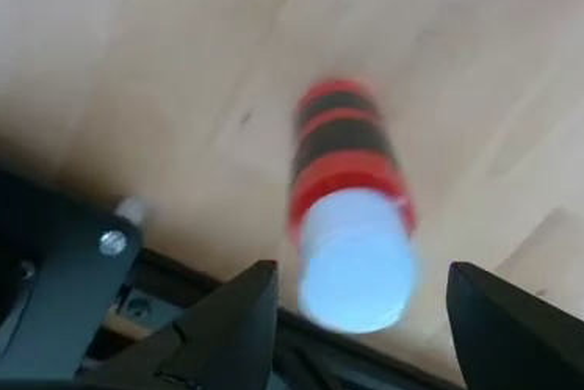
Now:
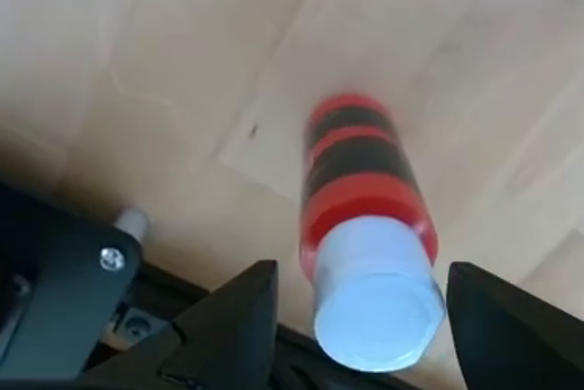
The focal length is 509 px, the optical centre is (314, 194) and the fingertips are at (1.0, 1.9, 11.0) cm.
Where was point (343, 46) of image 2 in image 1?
[329, 34]
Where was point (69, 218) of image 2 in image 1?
[71, 205]
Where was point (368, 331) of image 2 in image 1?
[350, 294]
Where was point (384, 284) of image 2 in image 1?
[363, 251]
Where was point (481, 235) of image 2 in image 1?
[466, 216]
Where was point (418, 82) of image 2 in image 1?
[401, 66]
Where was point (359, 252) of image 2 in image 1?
[340, 222]
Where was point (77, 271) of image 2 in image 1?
[80, 256]
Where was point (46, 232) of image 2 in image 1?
[49, 219]
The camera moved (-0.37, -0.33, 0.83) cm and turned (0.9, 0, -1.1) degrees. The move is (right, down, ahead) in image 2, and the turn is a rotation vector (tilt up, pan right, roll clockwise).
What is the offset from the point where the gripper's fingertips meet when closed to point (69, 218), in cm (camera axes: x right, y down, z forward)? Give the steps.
In image 1: (71, 205)
Lens distortion: small
With the camera's turn undone = (71, 205) rotated by (-0.9, 0, 1.1) degrees = (71, 208)
Parallax in y = 208 - 218 = -10 px
Pixels from centre = 208 - 194 = 14 px
Depth = (focal length × move down - pixels from centre × move ahead) / parallax = (509 × (-0.33) - 14 × 0.83) / (-10) = (-167.97 - 11.62) / (-10) = -179.59 / (-10) = 18.0 cm
Right of the camera = (x - centre x) × depth / focal length = (69 - 314) × 18.0 / 509 = -8.7 cm
Down from the camera = (y - centre y) × depth / focal length = (218 - 194) × 18.0 / 509 = 0.8 cm
From the fingertips = (right, down, depth) - fingertips = (-8.7, 0.8, 18.0) - (1.0, 1.9, 11.0) = (-9.7, -1.1, 7.0) cm
Would closing now pinch that exact spot? no
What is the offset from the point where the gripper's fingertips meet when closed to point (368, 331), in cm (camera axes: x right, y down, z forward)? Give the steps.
In image 1: (350, 294)
Lens distortion: small
With the camera's turn undone = (350, 294) rotated by (-0.9, 0, 1.1) degrees = (348, 303)
Parallax in y = 303 - 331 = -28 px
Pixels from centre = 303 - 194 = 109 px
Depth = (focal length × move down - pixels from centre × move ahead) / parallax = (509 × (-0.33) - 109 × 0.83) / (-28) = (-167.97 - 90.47) / (-28) = -258.44 / (-28) = 9.2 cm
Right of the camera = (x - centre x) × depth / focal length = (368 - 314) × 9.2 / 509 = 1.0 cm
Down from the camera = (y - centre y) × depth / focal length = (331 - 194) × 9.2 / 509 = 2.5 cm
From the fingertips = (right, down, depth) - fingertips = (1.0, 2.5, 9.2) - (1.0, 1.9, 11.0) = (0.0, 0.6, -1.8) cm
Would closing now pinch that exact spot? yes
